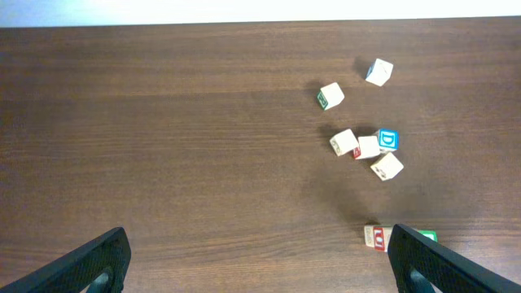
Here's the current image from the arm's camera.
### How wide is the large pale block at 380,69, for grasping purposes? In millimetres, please.
37 millimetres

### What is the depth value of the large pale block at 380,69? In millimetres, please.
454 millimetres

